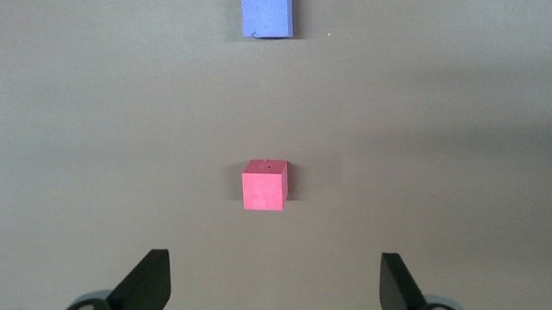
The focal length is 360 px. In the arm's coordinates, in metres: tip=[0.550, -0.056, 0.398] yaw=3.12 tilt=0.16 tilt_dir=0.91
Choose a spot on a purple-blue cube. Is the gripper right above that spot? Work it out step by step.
Purple-blue cube: pixel (265, 6)
Going straight down, the gripper lands at: (316, 121)
Gap right in the picture ≈ -0.061 m
Gap up in the picture ≈ 0.162 m
Picture right, in the arm's axes = (cos(yaw), sin(yaw)) = (cos(3.12), sin(3.12)) = (-1.000, 0.022)
Picture up, in the arm's axes = (-sin(yaw), cos(yaw)) = (-0.022, -1.000)
Move = gap right × picture right + gap up × picture up = -0.061 × (-1.000, 0.022) + 0.162 × (-0.022, -1.000) = (0.057, -0.163) m
Target = tip + move = (0.550, -0.056) + (0.057, -0.163) = (0.607, -0.219) m
Length of the move = √(0.057² + (-0.163)²) = 0.173 m
Lined up (within 0.02 m)? 0.173 ≥ 0.02, so no
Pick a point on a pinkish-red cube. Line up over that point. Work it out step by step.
Pinkish-red cube: pixel (263, 175)
Going straight down, the gripper lands at: (316, 121)
Gap right in the picture ≈ -0.075 m
Gap up in the picture ≈ -0.071 m
Picture right, in the arm's axes = (cos(yaw), sin(yaw)) = (cos(3.12), sin(3.12)) = (-1.000, 0.022)
Picture up, in the arm's axes = (-sin(yaw), cos(yaw)) = (-0.022, -1.000)
Move = gap right × picture right + gap up × picture up = -0.075 × (-1.000, 0.022) + (-0.071) × (-0.022, -1.000) = (0.077, 0.069) m
Target = tip + move = (0.550, -0.056) + (0.077, 0.069) = (0.627, 0.013) m
Length of the move = √(0.077² + 0.069²) = 0.103 m
Lined up to begin with (within 0.02 m)? 0.103 ≥ 0.02, so no
